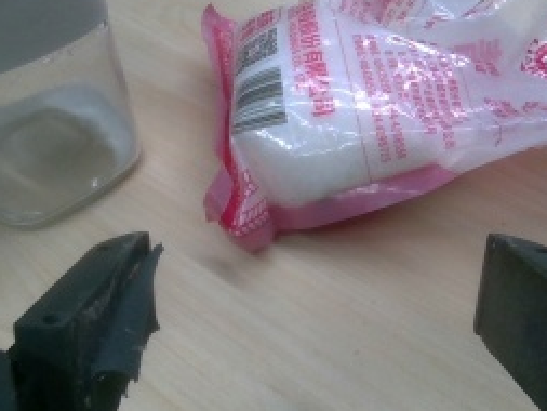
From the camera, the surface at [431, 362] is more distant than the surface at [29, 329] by 9.2 centimeters.
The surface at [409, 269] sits 17.9 centimeters from the camera.
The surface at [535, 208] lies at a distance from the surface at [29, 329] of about 19.9 centimeters.
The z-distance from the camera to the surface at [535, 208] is 19.9 centimeters.
